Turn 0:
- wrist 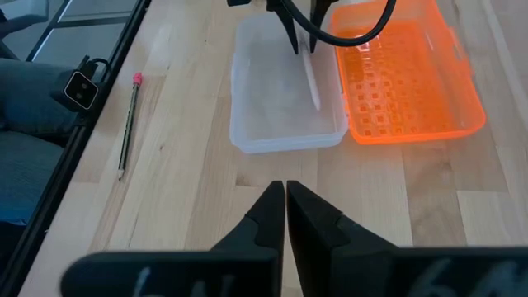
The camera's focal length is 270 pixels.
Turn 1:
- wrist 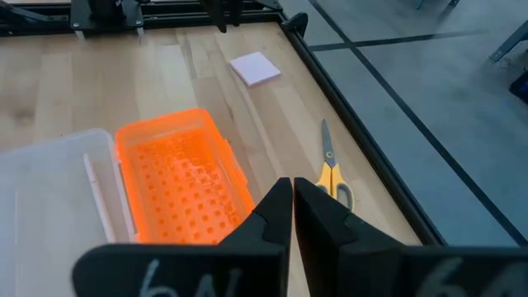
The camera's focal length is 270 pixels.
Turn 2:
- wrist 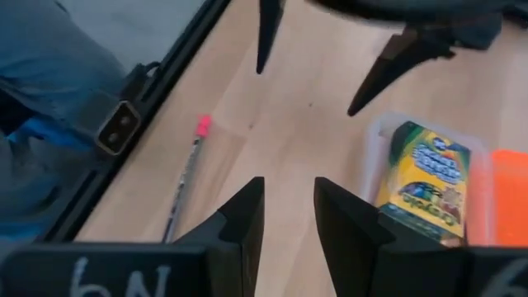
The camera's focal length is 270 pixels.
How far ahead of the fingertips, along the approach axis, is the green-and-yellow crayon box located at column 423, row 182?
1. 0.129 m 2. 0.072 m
1. 0.129 m
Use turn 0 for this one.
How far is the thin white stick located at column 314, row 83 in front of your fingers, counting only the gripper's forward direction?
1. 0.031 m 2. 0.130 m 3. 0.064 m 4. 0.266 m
4. 0.266 m
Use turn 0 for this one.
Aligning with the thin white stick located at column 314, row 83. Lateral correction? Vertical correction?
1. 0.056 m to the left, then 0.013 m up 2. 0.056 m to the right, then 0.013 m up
2. 0.056 m to the right, then 0.013 m up
